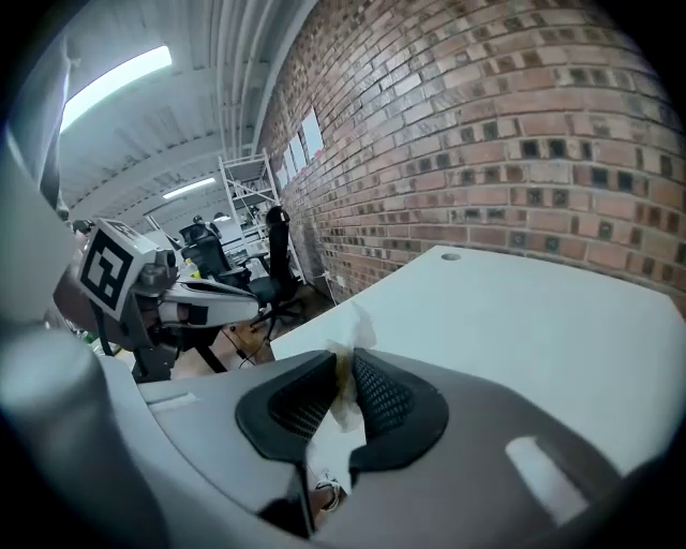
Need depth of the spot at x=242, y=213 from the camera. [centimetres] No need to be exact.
Maybe 203 centimetres.
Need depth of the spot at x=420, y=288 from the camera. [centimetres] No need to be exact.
Maybe 33 centimetres.
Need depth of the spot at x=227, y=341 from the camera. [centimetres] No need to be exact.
Maybe 148 centimetres.
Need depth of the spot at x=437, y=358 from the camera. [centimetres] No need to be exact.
Maybe 18 centimetres.
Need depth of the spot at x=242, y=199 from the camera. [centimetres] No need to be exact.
Maybe 180 centimetres.
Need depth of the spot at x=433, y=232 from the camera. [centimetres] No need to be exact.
Maybe 55 centimetres.
